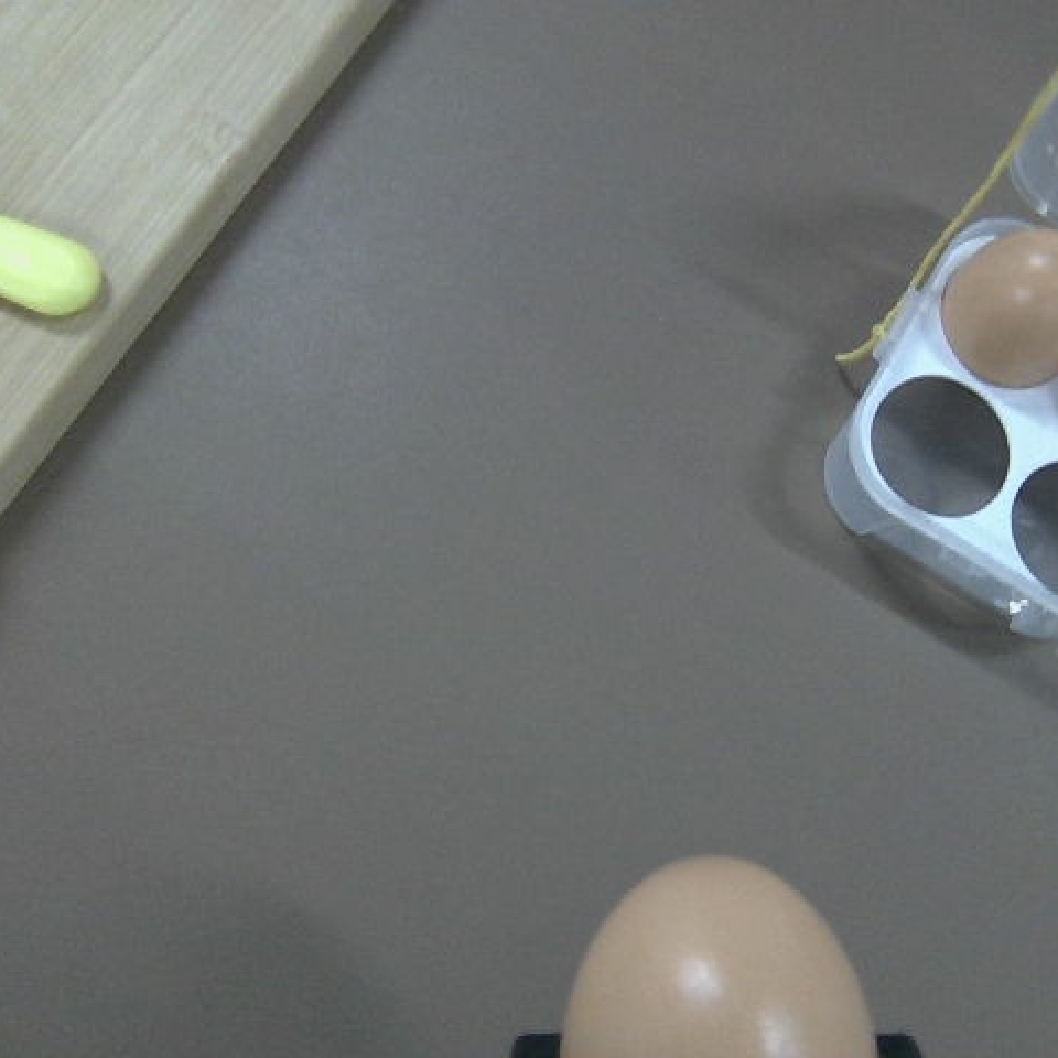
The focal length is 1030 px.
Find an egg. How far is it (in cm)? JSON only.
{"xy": [713, 964], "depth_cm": 13.0}
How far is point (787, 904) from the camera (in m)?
0.141
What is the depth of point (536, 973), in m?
0.274
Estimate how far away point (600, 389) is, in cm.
31.7
